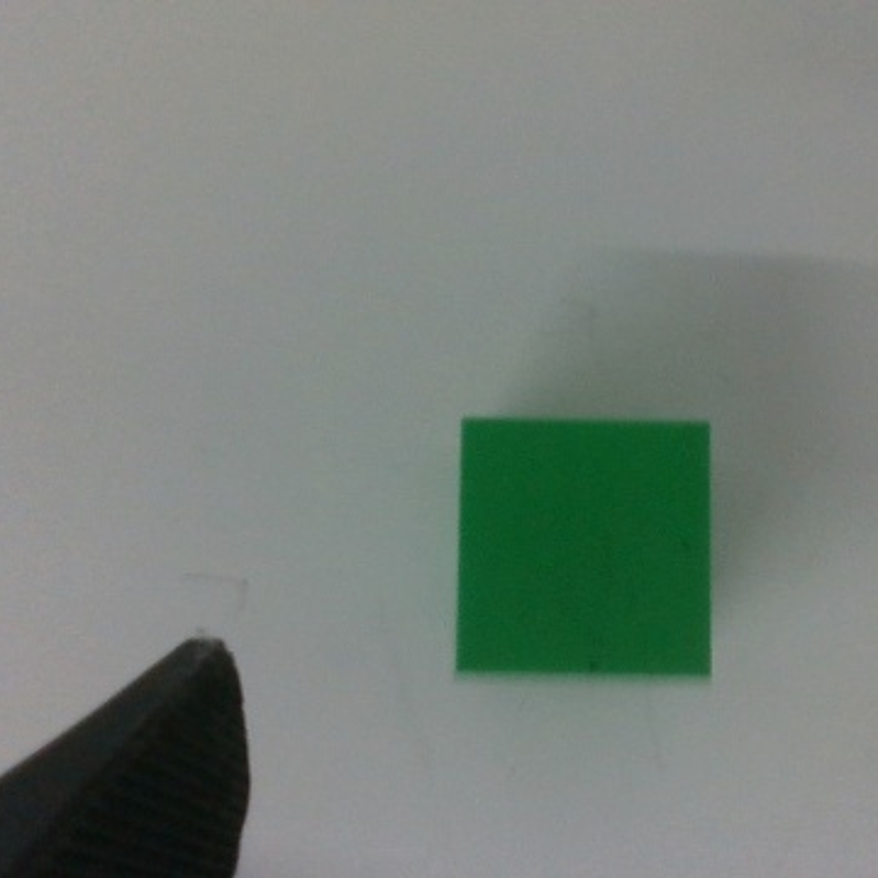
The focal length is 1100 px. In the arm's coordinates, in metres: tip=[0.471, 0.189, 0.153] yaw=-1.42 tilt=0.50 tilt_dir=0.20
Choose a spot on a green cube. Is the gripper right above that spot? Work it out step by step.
Green cube: at (584, 547)
Where the gripper would land: (563, 670)
Gap right in the picture ≈ 0.005 m
Gap up in the picture ≈ 0.024 m
Picture right, in the arm's axes = (cos(yaw), sin(yaw)) = (cos(-1.42), sin(-1.42)) = (0.150, -0.989)
Picture up, in the arm's axes = (-sin(yaw), cos(yaw)) = (0.989, 0.150)
Move = gap right × picture right + gap up × picture up = 0.005 × (0.150, -0.989) + 0.024 × (0.989, 0.150) = (0.024, -0.001) m
Target = tip + move = (0.471, 0.189) + (0.024, -0.001) = (0.495, 0.188) m
Length of the move = √(0.024² + (-0.001)²) = 0.024 m
Lined up (within 0.02 m)? 0.024 ≥ 0.02, so no
